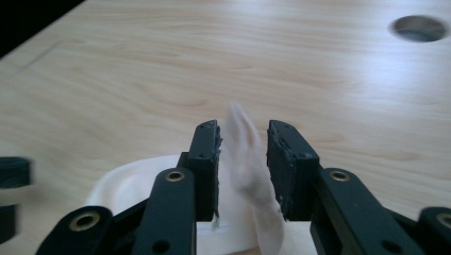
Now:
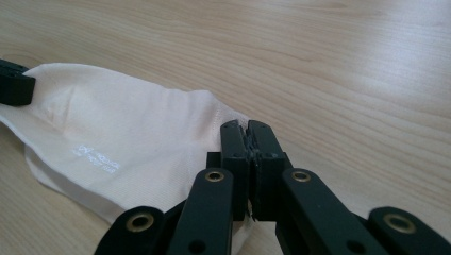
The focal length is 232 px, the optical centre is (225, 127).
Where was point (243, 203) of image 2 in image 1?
on the gripper
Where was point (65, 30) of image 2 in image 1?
out of view
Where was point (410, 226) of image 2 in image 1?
on the gripper
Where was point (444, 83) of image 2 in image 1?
out of view
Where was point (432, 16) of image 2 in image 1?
[403, 143]
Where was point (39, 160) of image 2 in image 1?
out of view
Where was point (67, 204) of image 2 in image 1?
out of view
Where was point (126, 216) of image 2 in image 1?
on the gripper
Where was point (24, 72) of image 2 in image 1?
moved
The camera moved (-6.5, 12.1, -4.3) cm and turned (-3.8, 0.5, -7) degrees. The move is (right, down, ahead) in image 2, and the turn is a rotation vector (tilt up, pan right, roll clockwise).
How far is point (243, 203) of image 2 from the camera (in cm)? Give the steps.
In image 1: it moves with the camera, so can't triangulate
Depth ≈ 7.9 cm
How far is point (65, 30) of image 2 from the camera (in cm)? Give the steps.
In image 1: out of view, so can't triangulate
Depth ≈ 26.9 cm
